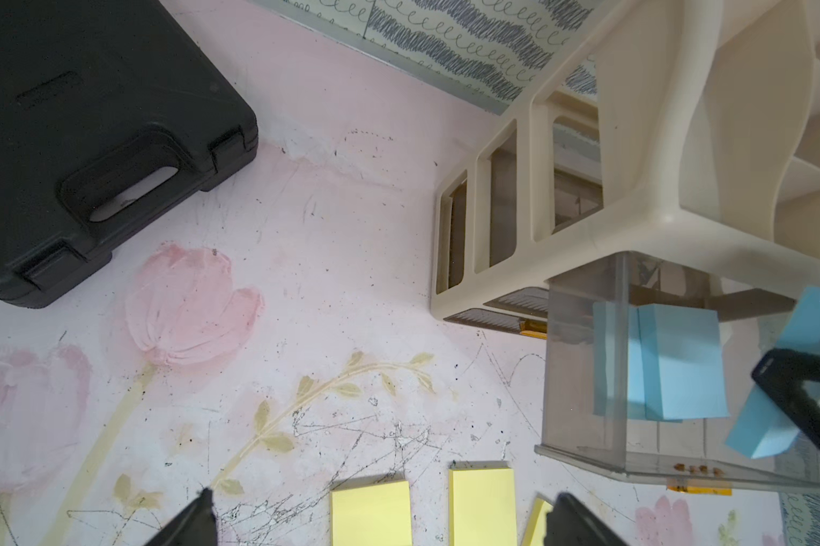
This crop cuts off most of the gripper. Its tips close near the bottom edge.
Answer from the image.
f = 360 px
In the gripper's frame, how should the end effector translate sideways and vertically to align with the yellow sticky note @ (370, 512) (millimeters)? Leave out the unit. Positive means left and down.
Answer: +11, +220
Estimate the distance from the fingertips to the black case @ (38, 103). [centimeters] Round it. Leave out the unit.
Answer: 35
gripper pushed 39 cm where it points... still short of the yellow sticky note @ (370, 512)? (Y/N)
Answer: N
